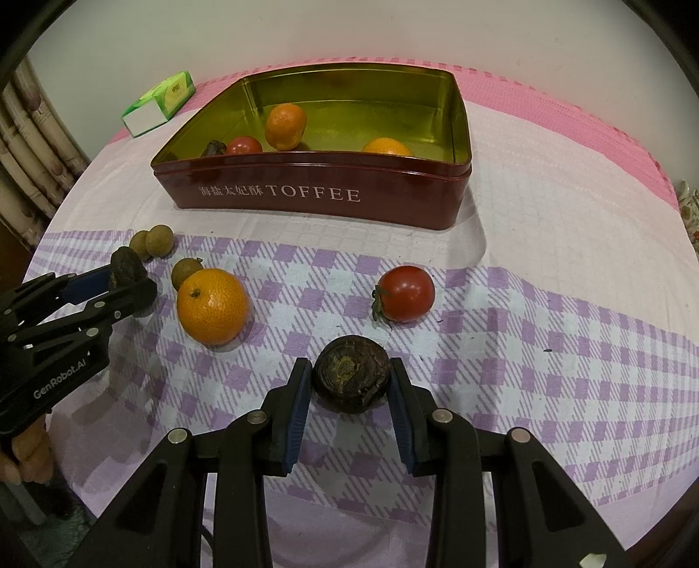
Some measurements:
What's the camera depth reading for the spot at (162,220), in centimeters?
19.3 cm.
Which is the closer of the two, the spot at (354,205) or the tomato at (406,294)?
The tomato at (406,294).
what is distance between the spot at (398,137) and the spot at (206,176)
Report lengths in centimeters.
16.1 cm.
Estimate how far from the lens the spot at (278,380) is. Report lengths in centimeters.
13.1 cm.
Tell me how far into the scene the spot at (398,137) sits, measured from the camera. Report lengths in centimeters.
20.5 cm.
